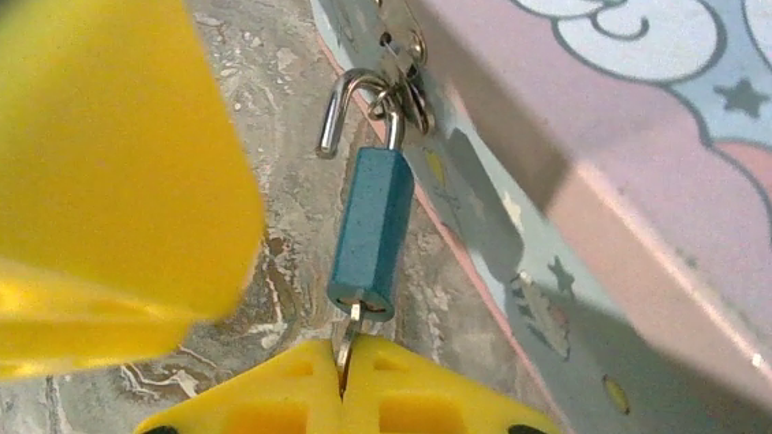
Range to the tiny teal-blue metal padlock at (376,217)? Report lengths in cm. 8.6 centimeters.
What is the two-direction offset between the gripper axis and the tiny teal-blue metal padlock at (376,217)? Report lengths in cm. 0.5 centimeters right, 2.8 centimeters up.
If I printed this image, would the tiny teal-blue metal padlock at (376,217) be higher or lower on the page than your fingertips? Higher.
